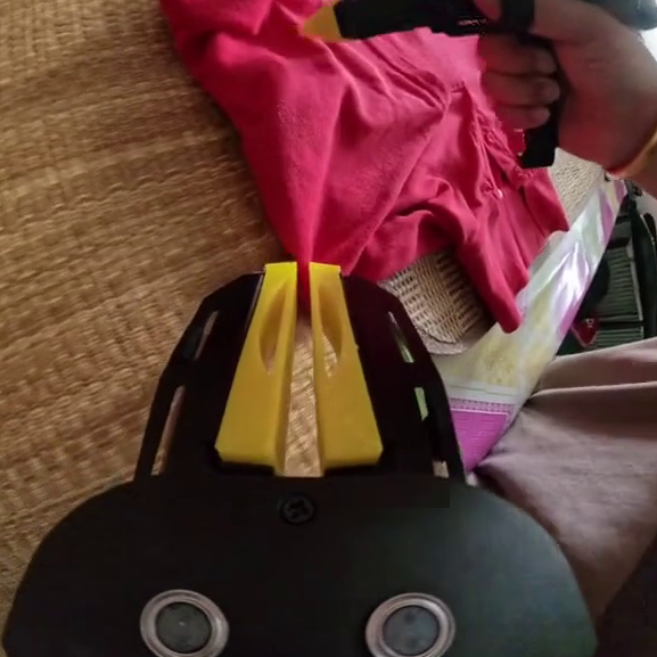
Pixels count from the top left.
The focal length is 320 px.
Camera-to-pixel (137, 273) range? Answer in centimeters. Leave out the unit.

13.6

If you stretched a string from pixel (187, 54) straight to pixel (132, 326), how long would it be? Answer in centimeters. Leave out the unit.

16.2

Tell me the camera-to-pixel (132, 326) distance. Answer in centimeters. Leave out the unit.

13.6

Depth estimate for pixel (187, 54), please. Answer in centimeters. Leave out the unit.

13.3

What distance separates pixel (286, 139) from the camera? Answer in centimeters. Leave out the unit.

15.0

